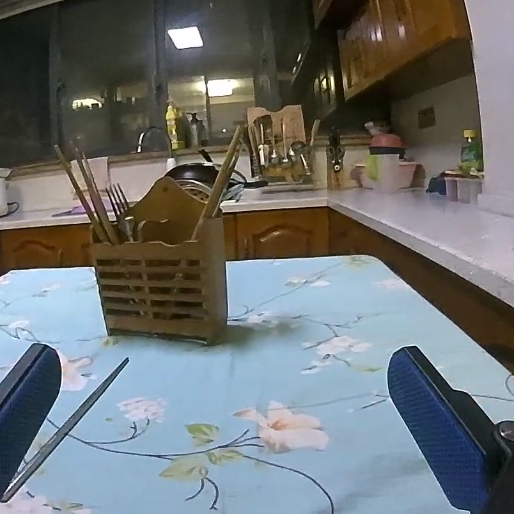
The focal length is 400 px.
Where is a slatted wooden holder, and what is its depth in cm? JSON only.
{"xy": [162, 289], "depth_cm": 43.2}
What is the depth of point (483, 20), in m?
0.707
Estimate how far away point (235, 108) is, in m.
2.116
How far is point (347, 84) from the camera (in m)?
1.876
